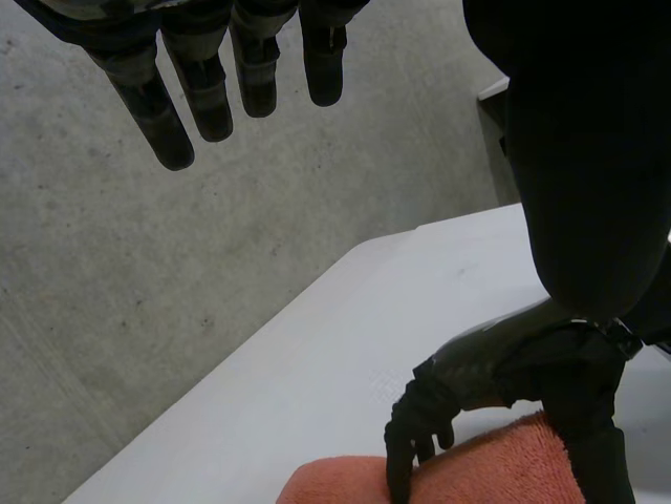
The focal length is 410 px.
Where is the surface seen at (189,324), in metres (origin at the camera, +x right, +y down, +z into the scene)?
(-0.253, 0.119, 0.704)

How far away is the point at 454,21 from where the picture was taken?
1.607m

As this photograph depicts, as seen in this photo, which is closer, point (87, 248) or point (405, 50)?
point (87, 248)

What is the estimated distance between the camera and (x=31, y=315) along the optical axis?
553 millimetres

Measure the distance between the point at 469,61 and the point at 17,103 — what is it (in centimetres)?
156.7

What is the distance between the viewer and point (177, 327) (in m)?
0.689

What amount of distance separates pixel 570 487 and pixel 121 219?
665 millimetres

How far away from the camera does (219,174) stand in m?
0.784

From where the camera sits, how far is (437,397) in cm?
24.2

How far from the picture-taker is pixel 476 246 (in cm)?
65.6

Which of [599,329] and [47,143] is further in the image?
[47,143]

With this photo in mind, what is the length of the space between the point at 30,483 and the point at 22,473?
1.8 cm

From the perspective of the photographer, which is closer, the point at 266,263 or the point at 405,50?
the point at 266,263

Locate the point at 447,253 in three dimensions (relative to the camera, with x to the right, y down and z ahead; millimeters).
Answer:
(184, -3, 685)

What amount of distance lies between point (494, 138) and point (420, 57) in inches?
21.30

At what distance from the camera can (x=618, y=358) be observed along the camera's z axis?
190 mm

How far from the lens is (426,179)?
4.261ft

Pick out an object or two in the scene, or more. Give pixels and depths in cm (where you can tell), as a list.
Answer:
- towel (493,474)
- grey wall (106,314): 61.6 cm
